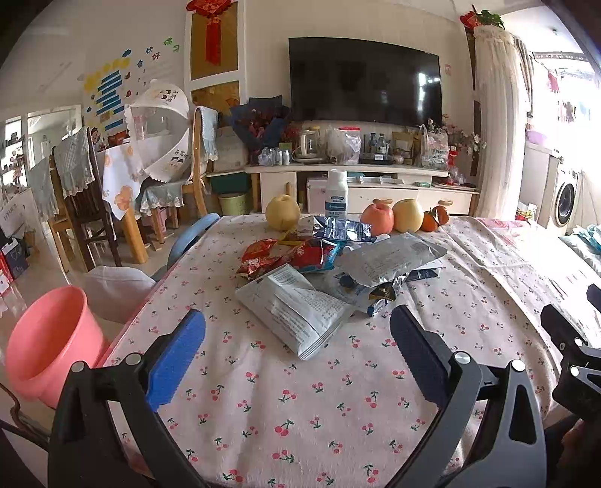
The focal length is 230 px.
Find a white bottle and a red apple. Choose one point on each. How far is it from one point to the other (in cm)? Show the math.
White bottle: at (337, 193), depth ≈ 46.7 cm
Red apple: at (376, 219), depth ≈ 45.3 cm
Difference across the image ≈ 9.7 cm
Depth difference = 46.7 - 45.3 = 1.4 cm
Distance = √(difference across the image² + depth difference²) = √(9.7² + 1.4²) = 9.8 cm
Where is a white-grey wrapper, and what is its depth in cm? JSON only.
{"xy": [296, 309], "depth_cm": 26.6}
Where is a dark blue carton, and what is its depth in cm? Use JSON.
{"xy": [344, 228], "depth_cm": 39.2}
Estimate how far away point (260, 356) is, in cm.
23.2
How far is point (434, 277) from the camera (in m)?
0.34
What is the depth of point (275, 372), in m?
0.21
